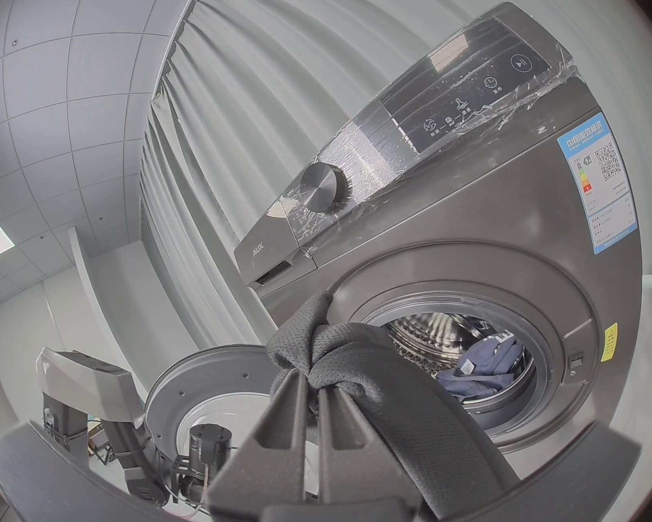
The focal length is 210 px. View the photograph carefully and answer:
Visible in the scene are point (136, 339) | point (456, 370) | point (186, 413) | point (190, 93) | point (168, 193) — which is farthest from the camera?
point (136, 339)

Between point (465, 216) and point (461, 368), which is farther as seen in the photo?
point (461, 368)

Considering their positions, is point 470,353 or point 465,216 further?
point 470,353

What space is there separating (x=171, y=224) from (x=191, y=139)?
0.865 m

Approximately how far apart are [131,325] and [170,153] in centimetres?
329.8

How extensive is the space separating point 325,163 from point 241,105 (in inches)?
42.27

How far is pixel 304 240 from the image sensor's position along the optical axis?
28.8cm

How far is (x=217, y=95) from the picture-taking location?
95.1 centimetres

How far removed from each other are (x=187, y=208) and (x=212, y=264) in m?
0.480

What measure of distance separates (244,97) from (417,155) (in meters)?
1.131

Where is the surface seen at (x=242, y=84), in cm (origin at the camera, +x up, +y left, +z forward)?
(94.8, 42.6, 83.3)

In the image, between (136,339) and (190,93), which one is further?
(136,339)

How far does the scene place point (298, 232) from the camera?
0.293 meters

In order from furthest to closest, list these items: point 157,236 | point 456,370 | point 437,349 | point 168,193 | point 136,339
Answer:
point 136,339 > point 157,236 > point 168,193 > point 437,349 > point 456,370

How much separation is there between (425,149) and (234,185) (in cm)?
118.9

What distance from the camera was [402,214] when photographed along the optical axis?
0.689 ft

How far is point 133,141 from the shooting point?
1.590 m

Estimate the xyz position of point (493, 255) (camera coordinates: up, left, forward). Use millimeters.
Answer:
(6, -170, 178)

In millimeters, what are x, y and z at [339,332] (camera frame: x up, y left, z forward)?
(-34, -7, 96)

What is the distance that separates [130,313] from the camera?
2.738 metres

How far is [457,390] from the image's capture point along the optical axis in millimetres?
345

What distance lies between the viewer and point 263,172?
3.179ft

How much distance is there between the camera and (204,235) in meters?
1.305
